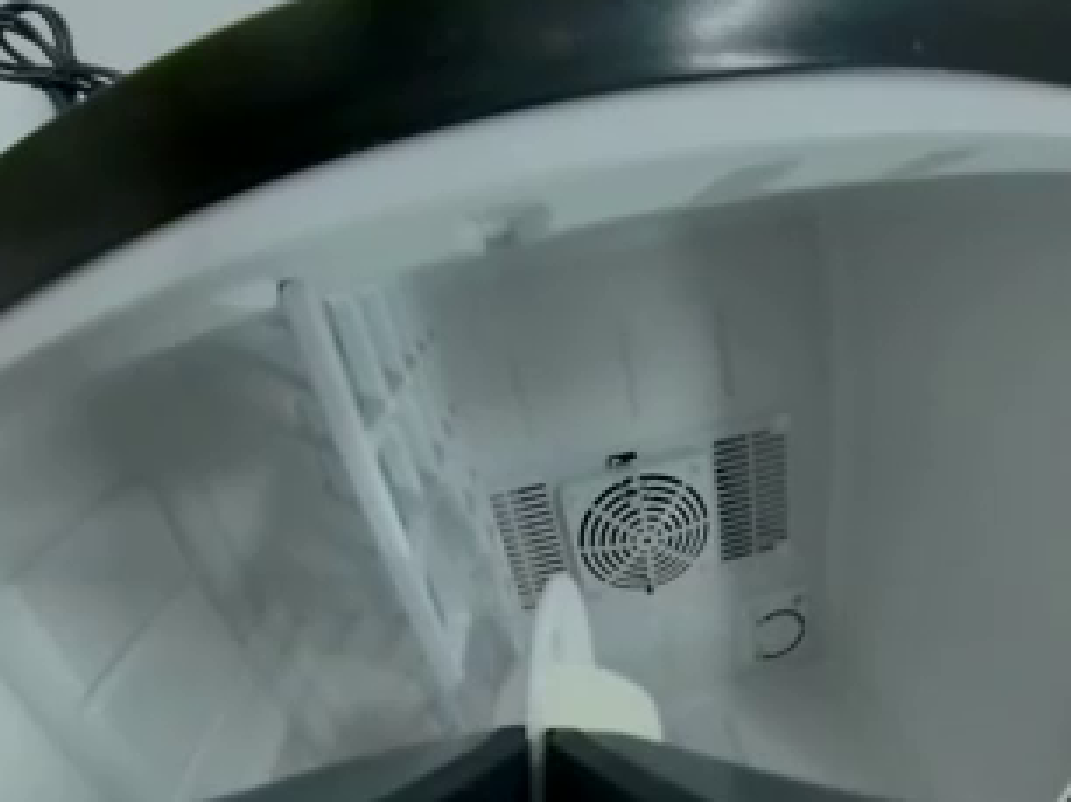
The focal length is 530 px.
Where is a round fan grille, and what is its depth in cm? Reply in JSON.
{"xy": [642, 530], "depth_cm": 30.9}
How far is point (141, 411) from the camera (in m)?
0.236
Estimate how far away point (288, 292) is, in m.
0.092
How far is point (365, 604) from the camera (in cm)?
32.4
